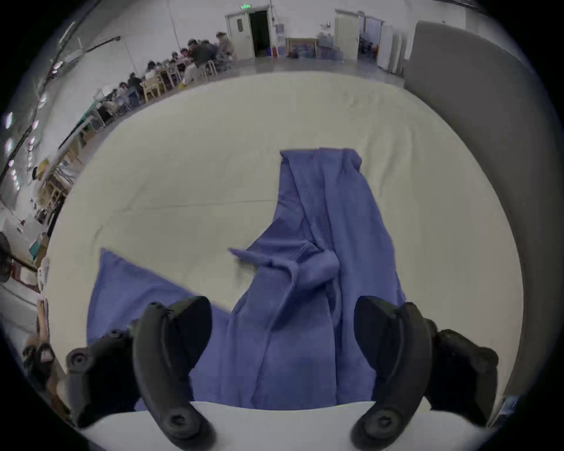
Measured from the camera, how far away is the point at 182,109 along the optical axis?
1.495 feet

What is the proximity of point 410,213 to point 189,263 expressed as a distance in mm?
310

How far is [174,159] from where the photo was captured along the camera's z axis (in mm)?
290

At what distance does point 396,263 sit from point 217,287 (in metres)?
0.213

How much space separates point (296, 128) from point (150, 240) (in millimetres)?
332

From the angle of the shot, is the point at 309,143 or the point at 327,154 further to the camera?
the point at 309,143

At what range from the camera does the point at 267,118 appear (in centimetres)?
32.9

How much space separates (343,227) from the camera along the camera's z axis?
184mm

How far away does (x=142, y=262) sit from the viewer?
0.188m

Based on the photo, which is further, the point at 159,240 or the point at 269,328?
the point at 159,240

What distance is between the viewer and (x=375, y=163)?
0.802 feet

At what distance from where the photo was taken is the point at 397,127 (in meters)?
0.307

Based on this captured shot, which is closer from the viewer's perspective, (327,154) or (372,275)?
(372,275)

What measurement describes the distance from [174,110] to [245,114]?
0.398m

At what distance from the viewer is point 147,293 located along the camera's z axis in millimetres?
163

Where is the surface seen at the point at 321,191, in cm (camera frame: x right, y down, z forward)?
(5.1, -4.4, 20.6)

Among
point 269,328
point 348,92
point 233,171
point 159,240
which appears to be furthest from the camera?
point 348,92

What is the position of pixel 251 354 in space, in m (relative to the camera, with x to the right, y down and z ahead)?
(-0.030, 0.129, 0.134)

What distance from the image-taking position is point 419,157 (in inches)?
9.99

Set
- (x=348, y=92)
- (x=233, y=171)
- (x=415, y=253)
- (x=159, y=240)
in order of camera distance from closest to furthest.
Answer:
1. (x=415, y=253)
2. (x=159, y=240)
3. (x=233, y=171)
4. (x=348, y=92)

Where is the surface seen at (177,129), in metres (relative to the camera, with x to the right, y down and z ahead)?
(-0.299, -0.277, 0.365)

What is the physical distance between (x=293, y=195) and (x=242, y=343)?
0.601ft

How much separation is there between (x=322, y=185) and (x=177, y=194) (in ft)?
0.745
